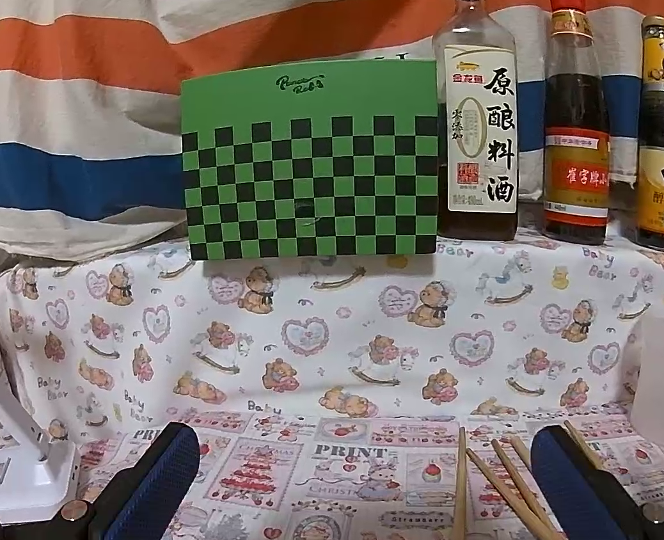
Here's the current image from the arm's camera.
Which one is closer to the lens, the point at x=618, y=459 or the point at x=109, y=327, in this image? point at x=618, y=459
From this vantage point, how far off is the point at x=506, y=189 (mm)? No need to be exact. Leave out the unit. 288
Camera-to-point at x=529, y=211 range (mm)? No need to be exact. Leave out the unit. 343
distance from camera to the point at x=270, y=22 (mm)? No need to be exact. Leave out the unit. 290
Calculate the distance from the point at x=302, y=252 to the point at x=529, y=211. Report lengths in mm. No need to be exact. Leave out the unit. 228
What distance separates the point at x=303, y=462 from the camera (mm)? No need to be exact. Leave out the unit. 258
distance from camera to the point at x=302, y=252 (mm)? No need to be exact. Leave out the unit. 265
